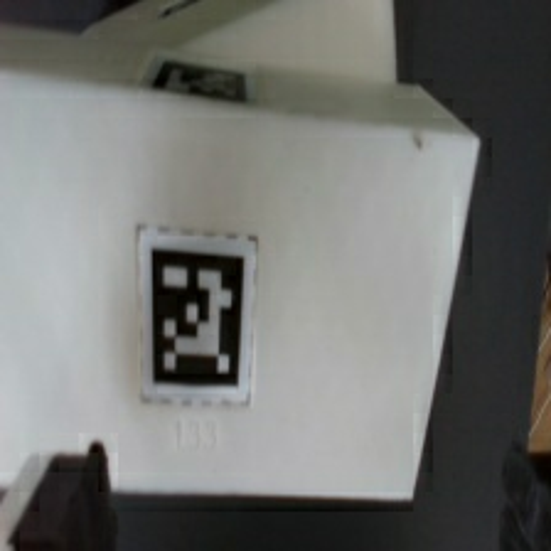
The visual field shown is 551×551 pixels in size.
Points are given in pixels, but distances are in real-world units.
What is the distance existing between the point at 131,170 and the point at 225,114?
0.064 feet

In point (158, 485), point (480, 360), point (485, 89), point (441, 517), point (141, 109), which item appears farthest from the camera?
point (441, 517)

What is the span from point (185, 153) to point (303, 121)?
2.4cm

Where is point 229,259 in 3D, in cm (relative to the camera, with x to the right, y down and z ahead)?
(-1.1, -0.1, 8.3)

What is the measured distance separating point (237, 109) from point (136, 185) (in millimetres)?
22

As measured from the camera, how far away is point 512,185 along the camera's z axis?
280 millimetres

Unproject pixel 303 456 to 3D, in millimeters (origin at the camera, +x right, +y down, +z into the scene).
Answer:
(6, 27, 99)

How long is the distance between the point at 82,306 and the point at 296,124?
5.0cm

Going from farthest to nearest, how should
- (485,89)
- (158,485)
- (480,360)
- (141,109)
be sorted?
(480,360), (485,89), (158,485), (141,109)

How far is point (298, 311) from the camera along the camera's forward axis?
3.48 inches

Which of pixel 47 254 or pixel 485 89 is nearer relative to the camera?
pixel 47 254

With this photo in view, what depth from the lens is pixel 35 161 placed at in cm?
7.4

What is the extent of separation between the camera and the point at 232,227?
0.268 feet

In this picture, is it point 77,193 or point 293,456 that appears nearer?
point 77,193

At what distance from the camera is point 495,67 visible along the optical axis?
0.841 feet

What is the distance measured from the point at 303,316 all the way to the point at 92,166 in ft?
0.155

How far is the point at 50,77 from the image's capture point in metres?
0.072

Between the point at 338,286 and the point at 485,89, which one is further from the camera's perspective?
the point at 485,89

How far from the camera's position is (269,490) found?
10.0 cm

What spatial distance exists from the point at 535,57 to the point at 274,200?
0.257 meters

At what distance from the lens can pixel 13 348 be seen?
8.2cm

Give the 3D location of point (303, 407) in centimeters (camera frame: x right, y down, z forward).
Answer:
(0.6, 1.9, 9.5)

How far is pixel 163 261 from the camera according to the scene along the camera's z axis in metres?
0.082
